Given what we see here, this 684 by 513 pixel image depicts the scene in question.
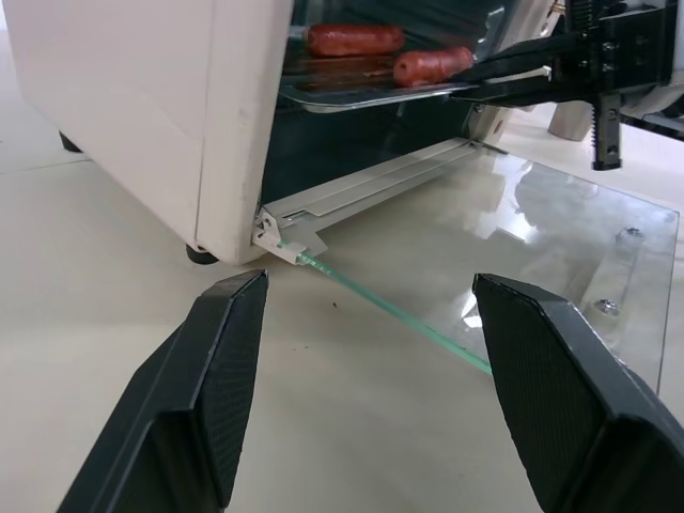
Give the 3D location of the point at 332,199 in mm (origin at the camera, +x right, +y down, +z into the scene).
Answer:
(-4, -29, 212)

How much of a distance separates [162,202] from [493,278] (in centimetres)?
15.8

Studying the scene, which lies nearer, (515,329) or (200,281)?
(515,329)

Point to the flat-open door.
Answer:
[512, 245]

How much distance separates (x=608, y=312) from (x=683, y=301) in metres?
0.056

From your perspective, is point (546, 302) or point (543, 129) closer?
point (546, 302)

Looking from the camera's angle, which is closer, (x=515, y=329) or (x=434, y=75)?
(x=515, y=329)

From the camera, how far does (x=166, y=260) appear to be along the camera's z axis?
0.212 m

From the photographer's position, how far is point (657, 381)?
19.5 centimetres

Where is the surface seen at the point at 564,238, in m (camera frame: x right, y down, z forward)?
(0.152, -0.013, 0.286)

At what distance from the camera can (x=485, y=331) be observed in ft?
0.323

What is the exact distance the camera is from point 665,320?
0.226 metres

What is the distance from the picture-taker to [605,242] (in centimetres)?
28.8

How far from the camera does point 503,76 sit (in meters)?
0.271

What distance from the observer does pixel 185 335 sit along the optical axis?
6.9 centimetres

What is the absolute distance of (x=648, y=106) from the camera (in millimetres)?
234

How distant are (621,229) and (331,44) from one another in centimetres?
24.9

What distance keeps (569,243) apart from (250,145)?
227 mm
